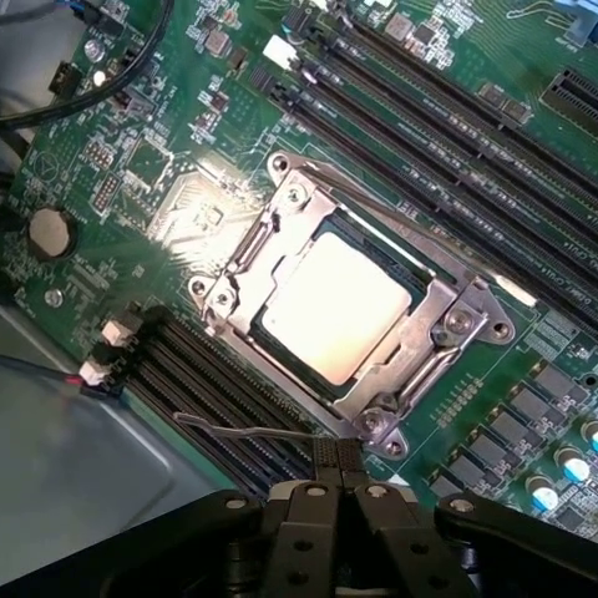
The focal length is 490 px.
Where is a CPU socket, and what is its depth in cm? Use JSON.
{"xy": [344, 312], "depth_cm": 16.6}
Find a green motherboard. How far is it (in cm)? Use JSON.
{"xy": [109, 165], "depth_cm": 19.3}
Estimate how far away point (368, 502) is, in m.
0.104
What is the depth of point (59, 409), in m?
0.189
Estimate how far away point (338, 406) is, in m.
0.172
